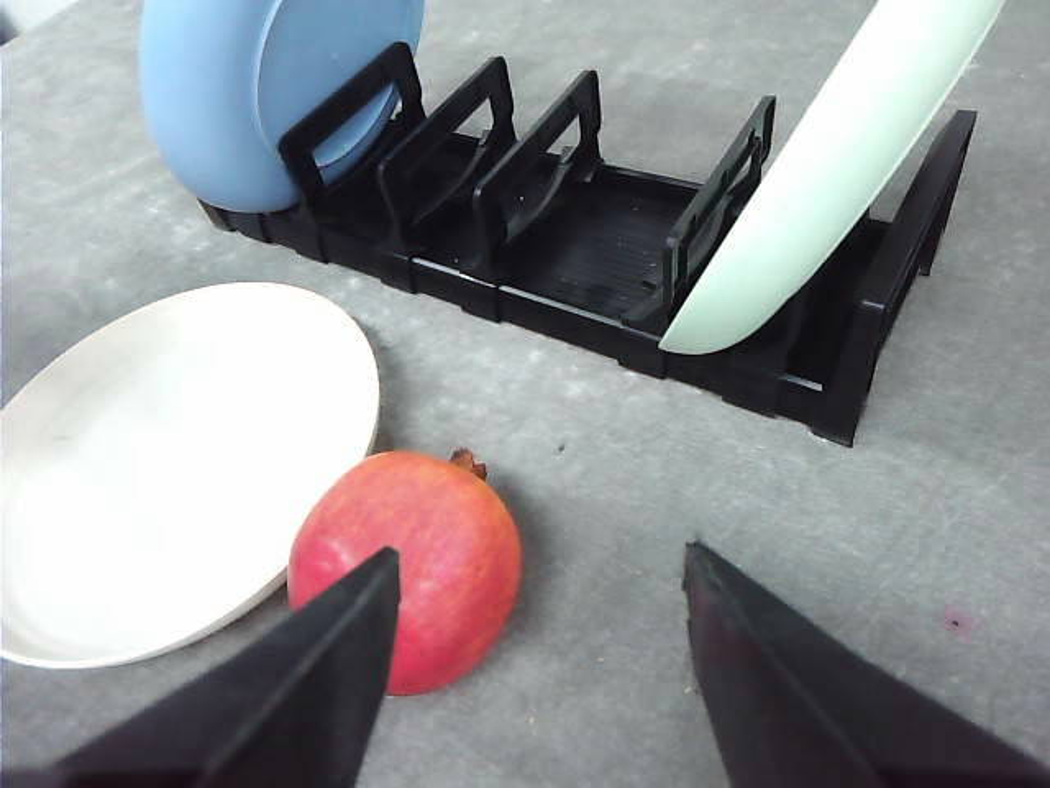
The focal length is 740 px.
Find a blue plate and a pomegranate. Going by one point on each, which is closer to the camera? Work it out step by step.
Blue plate: at (232, 69), depth ≈ 32.7 cm
Pomegranate: at (417, 504), depth ≈ 23.5 cm
Depths: 23.5 < 32.7
Answer: pomegranate
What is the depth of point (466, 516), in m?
0.238
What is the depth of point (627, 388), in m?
0.337
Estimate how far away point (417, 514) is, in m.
0.232
